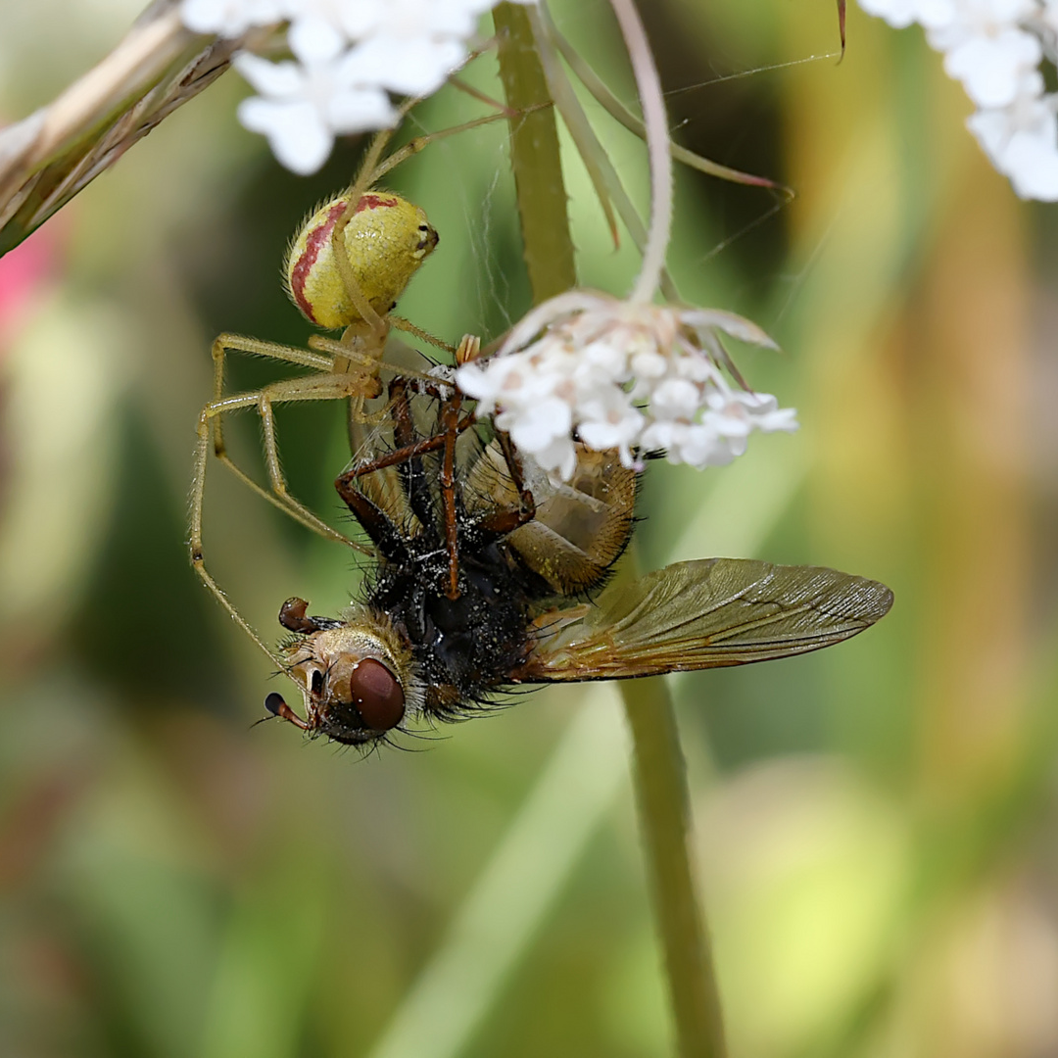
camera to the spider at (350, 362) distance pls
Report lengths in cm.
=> 5.9 centimeters.
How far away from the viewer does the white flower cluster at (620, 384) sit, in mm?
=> 50 millimeters.
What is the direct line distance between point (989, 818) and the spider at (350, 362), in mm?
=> 38 millimeters.
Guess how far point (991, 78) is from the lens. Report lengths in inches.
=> 1.8 inches.
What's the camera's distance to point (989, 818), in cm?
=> 8.5 centimeters.
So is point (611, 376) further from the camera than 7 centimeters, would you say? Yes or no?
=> No.
